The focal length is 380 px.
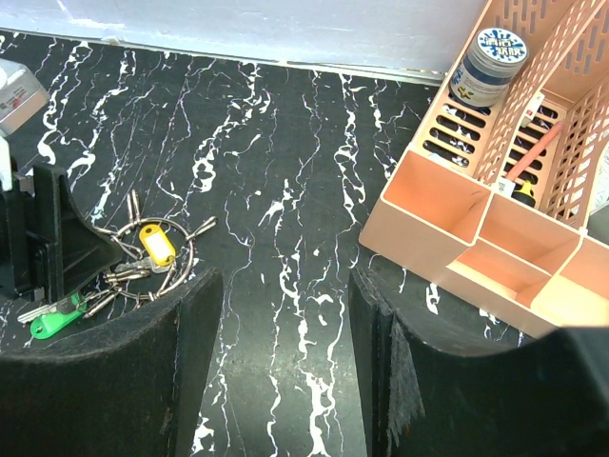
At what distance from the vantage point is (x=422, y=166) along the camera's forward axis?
0.34 meters

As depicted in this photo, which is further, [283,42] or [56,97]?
[283,42]

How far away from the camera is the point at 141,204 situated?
38.2 centimetres

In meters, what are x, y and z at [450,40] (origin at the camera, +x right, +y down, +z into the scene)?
(0.189, -0.250, 0.483)

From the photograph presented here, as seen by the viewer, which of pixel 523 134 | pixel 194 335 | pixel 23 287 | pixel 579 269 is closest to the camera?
pixel 194 335

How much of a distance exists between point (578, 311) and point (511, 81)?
0.27 meters

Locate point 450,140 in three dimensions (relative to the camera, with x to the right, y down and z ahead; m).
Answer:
(0.177, -0.111, 0.453)

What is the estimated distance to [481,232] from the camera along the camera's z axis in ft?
1.19

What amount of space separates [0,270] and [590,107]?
0.59m

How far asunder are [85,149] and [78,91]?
8.6 centimetres

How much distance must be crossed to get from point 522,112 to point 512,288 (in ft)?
0.56

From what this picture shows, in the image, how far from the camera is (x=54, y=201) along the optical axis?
0.25 metres

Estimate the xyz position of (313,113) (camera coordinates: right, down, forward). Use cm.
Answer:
(1.0, -14.3, 45.4)

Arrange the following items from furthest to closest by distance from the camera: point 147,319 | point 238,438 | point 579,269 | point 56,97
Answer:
1. point 56,97
2. point 579,269
3. point 238,438
4. point 147,319

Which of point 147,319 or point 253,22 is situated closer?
point 147,319

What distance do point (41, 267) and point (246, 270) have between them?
16.5 centimetres

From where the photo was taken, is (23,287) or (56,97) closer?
(23,287)

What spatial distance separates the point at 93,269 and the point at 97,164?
141 millimetres

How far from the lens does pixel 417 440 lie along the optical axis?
0.07 metres

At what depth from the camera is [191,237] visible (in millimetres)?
369

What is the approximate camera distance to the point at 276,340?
336 mm

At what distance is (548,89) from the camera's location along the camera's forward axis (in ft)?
1.57

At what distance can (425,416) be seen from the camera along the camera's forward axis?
0.07m
